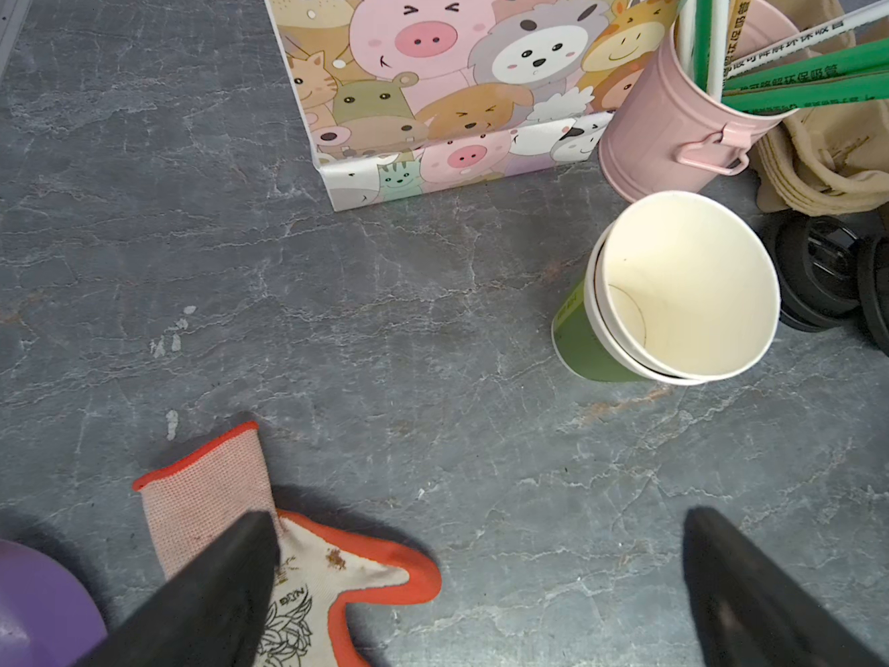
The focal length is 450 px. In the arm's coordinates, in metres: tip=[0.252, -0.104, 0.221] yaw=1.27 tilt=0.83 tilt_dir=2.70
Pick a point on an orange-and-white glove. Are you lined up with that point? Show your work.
Orange-and-white glove: at (369, 576)
Going straight down, the gripper lands at: (418, 484)
Error right in the picture ≈ -0.027 m
Error up in the picture ≈ -0.044 m
Picture right, in the arm's axes = (cos(yaw), sin(yaw)) = (cos(1.27), sin(1.27)) = (0.296, 0.955)
Picture up, in the arm's axes = (-sin(yaw), cos(yaw)) = (-0.955, 0.296)
Move = error right · picture right + error up · picture up = -0.027 · (0.296, 0.955) + (-0.044) · (-0.955, 0.296) = (0.034, -0.039) m
Goal = tip + move = (0.252, -0.104) + (0.034, -0.039) = (0.286, -0.143) m
Distance to move = √(0.034² + (-0.039)²) = 0.052 m
Lined up (within 0.02 m)? 0.052 ≥ 0.02, so no
